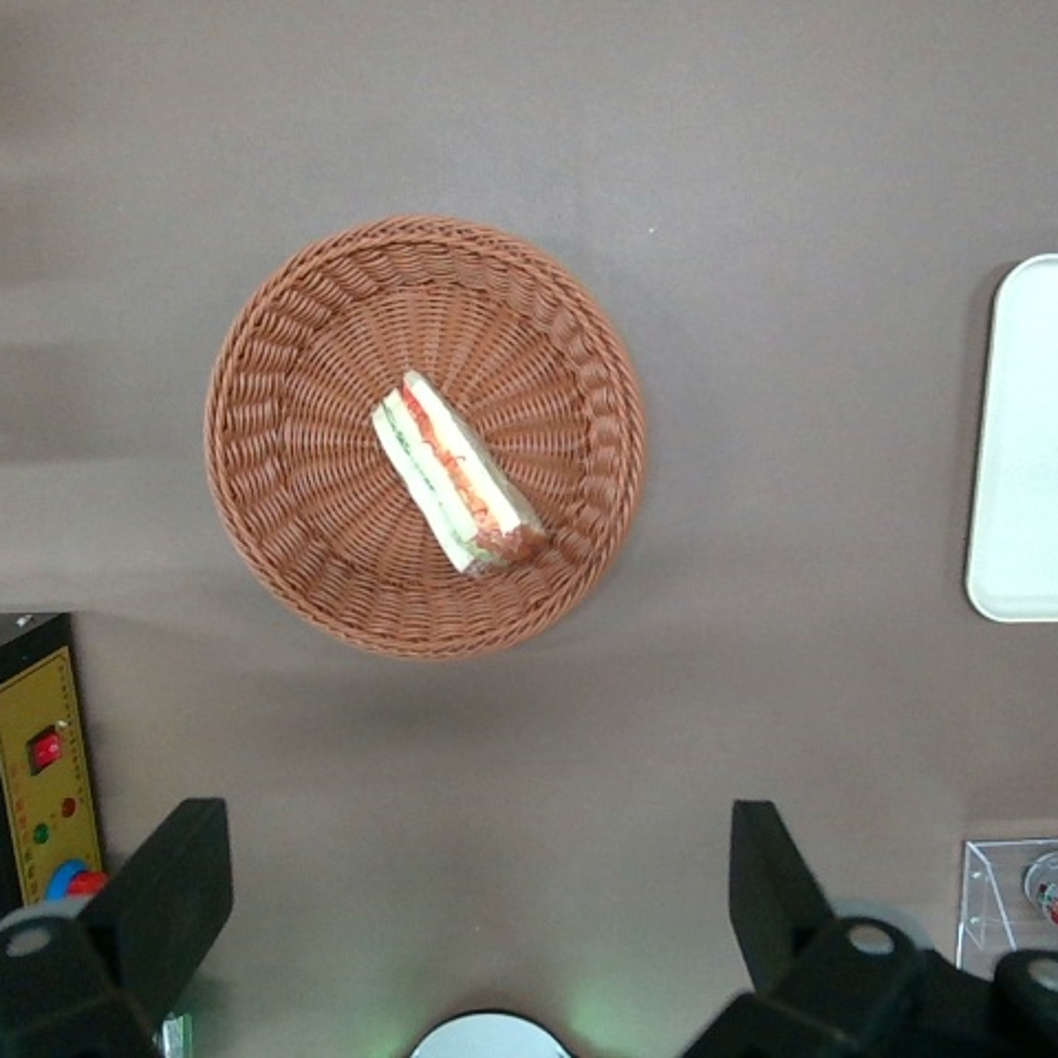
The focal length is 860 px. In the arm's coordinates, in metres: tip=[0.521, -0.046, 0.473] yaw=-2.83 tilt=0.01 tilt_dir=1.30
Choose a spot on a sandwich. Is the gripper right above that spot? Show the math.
Sandwich: pixel (483, 523)
Spot straight below the gripper: (531, 516)
Gap right in the image ≈ -0.028 m
Gap up in the image ≈ 0.001 m
Image right, in the arm's axes = (cos(yaw), sin(yaw)) = (cos(-2.83), sin(-2.83)) = (-0.952, -0.307)
Image up, in the arm's axes = (-sin(yaw), cos(yaw)) = (0.307, -0.952)
Move = gap right × image right + gap up × image up = -0.028 × (-0.952, -0.307) + 0.001 × (0.307, -0.952) = (0.027, 0.008) m
Goal = tip + move = (0.521, -0.046) + (0.027, 0.008) = (0.548, -0.038) m
Length of the move = √(0.027² + 0.008²) = 0.028 m
Lined up (within 0.02 m)? 0.028 ≥ 0.02, so no
